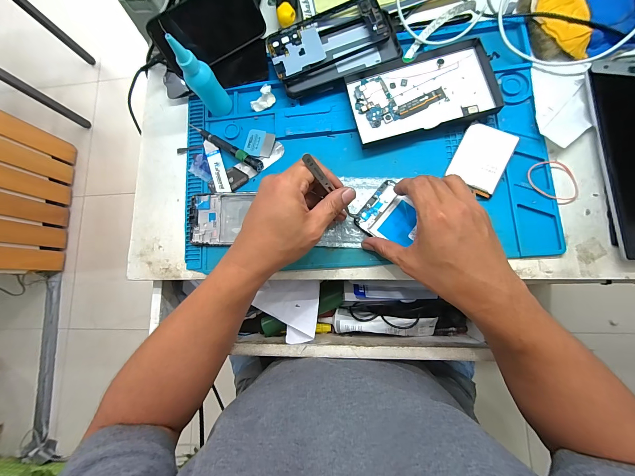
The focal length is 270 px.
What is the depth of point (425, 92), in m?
0.35
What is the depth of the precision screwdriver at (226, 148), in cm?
38.7
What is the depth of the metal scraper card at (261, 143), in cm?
38.6
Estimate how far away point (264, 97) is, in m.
0.38
